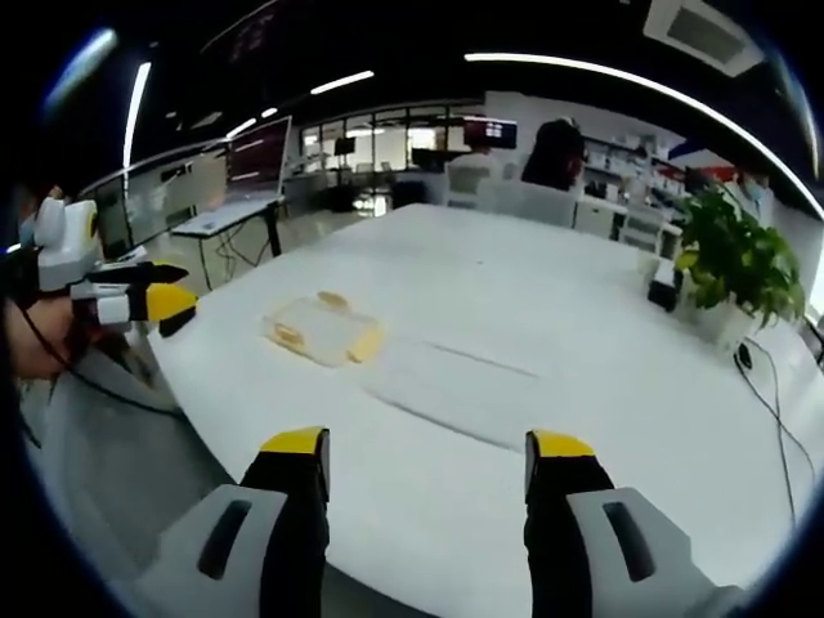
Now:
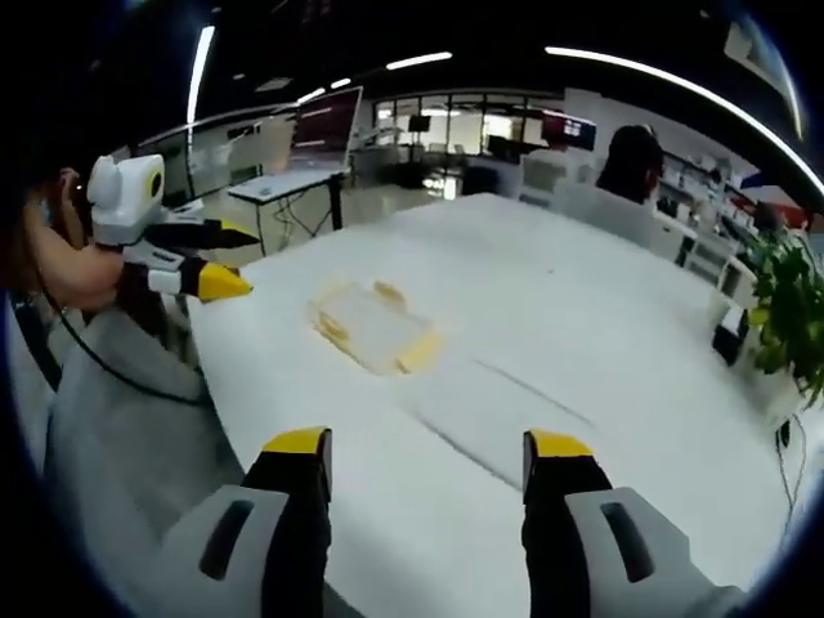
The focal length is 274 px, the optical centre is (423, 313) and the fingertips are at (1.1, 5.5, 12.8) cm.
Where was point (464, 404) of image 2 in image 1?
[416, 380]
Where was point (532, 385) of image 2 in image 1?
[479, 357]
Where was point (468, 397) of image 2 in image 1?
[419, 373]
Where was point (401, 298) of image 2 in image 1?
[344, 302]
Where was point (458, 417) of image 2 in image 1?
[414, 391]
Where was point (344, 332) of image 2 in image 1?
[299, 337]
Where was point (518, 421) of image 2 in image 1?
[471, 387]
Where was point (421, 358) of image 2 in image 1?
[371, 349]
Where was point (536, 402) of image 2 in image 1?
[487, 369]
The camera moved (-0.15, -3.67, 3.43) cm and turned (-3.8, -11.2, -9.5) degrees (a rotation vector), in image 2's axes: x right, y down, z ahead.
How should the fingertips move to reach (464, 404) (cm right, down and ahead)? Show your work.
Match in image 1: (416, 380)
Lens distortion: too large to triangulate
Depth ≈ 26.4 cm
Right of the camera ≈ 4.1 cm
Down from the camera ≈ 9.3 cm
From the fingertips = (right, down, depth) - fingertips = (4.1, 9.3, 26.4) - (1.1, 5.5, 12.8) = (3.0, 3.8, 13.6) cm
Between the fingers? no
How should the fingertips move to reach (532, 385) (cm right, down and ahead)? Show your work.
Match in image 1: (479, 357)
Lens distortion: too large to triangulate
Depth ≈ 28.3 cm
Right of the camera ≈ 12.3 cm
Down from the camera ≈ 8.1 cm
From the fingertips = (right, down, depth) - fingertips = (12.3, 8.1, 28.3) - (1.1, 5.5, 12.8) = (11.2, 2.6, 15.5) cm
Between the fingers? no
